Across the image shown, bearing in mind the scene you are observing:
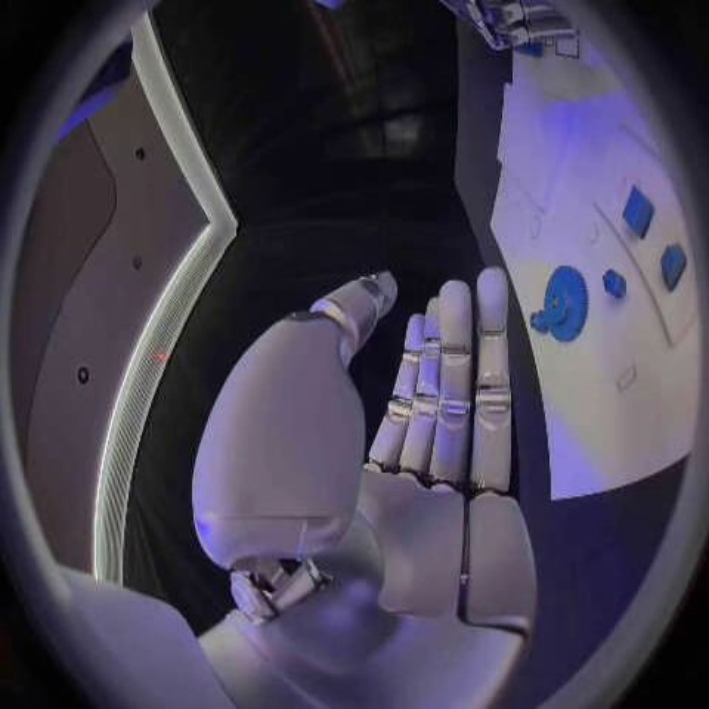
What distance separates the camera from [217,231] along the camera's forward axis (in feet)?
4.429

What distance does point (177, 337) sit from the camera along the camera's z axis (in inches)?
41.81

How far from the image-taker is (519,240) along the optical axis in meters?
0.219

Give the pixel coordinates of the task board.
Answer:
(591,401)

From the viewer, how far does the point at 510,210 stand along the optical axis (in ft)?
0.759

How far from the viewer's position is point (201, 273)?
122.9 cm

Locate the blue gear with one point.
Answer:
(566,303)
